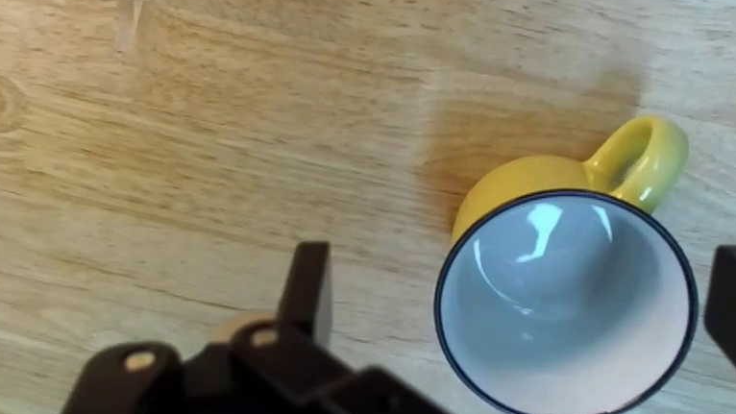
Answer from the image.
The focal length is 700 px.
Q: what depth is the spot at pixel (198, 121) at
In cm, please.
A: 35.2
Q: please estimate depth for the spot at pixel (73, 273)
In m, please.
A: 0.386
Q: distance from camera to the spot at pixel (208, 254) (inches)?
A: 14.6
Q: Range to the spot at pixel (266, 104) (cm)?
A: 34.4
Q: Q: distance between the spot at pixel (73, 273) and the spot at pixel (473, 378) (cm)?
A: 23.0
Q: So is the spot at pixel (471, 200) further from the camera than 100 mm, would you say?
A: yes
